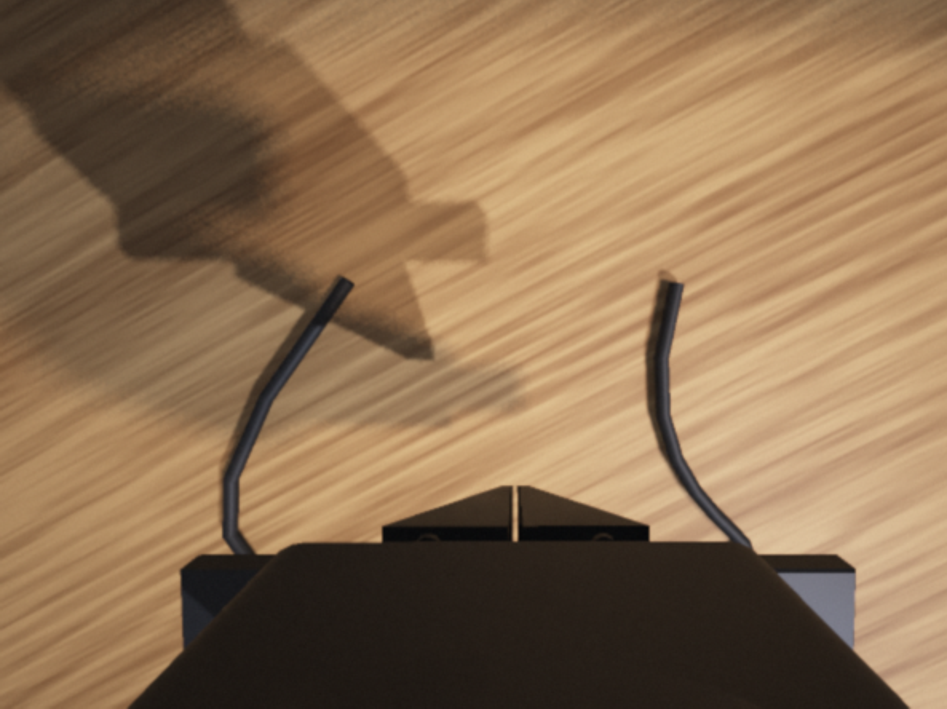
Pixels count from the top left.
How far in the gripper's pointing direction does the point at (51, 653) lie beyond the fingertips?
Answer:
5.0cm
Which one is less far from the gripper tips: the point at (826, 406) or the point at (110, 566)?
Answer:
the point at (826, 406)
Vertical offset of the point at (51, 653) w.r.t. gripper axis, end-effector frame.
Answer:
down by 9.7cm
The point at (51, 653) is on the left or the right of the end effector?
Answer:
left
